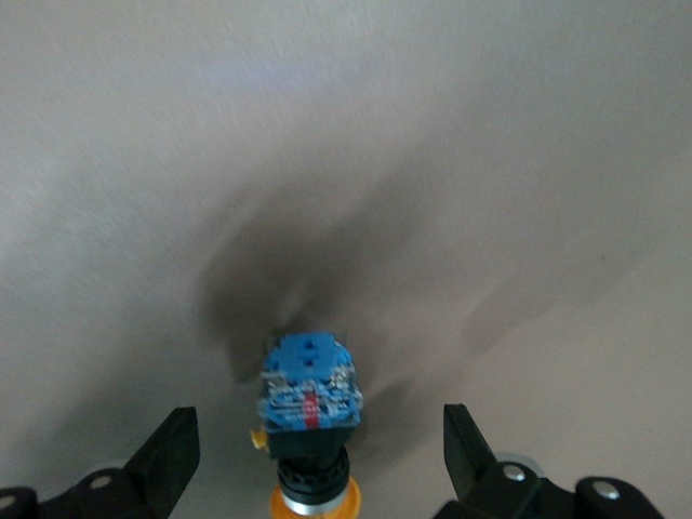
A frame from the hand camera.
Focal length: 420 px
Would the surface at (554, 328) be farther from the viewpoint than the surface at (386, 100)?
Yep.
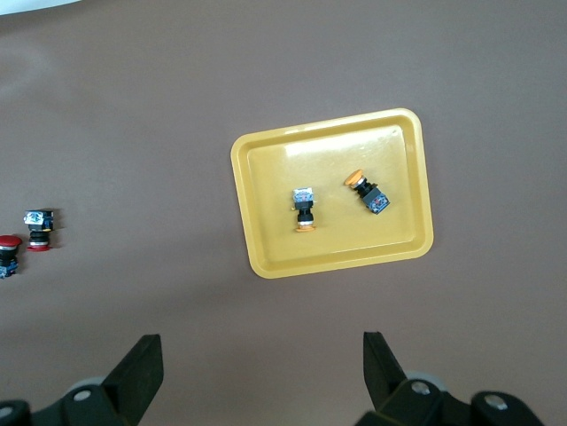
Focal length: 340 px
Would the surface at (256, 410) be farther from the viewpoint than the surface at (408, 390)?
Yep.
